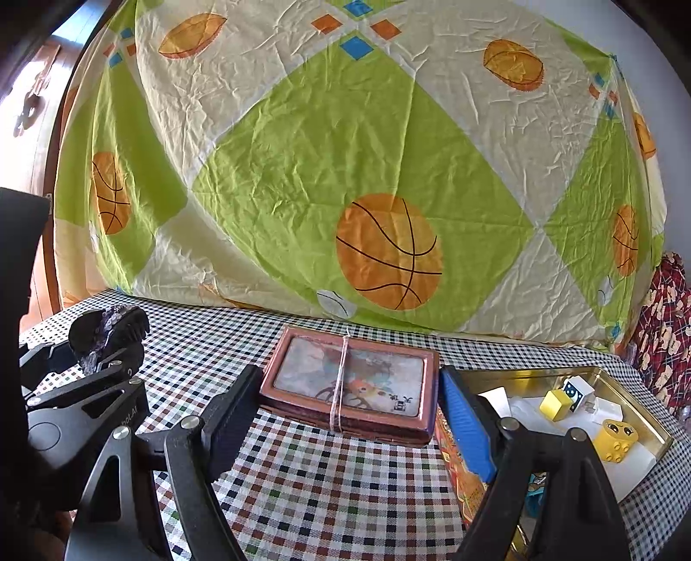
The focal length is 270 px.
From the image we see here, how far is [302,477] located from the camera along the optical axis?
0.162 metres

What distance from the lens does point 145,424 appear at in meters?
0.165

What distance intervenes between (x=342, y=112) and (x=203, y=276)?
0.324 m

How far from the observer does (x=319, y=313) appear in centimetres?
42.4

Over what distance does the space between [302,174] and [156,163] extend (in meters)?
0.271

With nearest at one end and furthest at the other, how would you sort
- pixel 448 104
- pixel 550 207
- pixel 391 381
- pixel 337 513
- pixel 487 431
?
pixel 487 431 < pixel 391 381 < pixel 337 513 < pixel 448 104 < pixel 550 207

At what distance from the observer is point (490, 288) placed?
14.55 inches

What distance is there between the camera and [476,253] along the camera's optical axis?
35.2 centimetres

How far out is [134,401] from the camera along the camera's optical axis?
0.082 metres

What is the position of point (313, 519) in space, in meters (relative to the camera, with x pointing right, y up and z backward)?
(-0.023, -0.147, -0.129)

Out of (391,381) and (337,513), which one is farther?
(337,513)

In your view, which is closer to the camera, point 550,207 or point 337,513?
point 337,513

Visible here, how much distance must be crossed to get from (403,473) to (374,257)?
0.871 ft

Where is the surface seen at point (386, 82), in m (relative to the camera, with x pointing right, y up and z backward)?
(0.052, 0.297, -0.276)

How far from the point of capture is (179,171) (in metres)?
0.324

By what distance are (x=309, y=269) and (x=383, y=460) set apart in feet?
0.870

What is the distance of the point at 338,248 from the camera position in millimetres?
353
